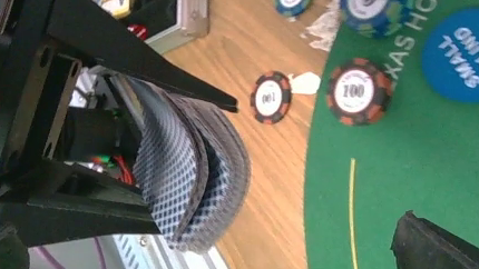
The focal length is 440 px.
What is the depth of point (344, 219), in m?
0.265
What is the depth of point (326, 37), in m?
0.296
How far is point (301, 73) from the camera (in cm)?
31.0
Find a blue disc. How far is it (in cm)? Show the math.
Location: (473, 59)
Endpoints: (475, 7), (475, 102)
Apparent span = 102 − 7 = 95 px
Physical span ≈ 4.9 cm
Distance = focal length × physical span / apparent span = 440 × 4.9 / 95 = 22.7 cm
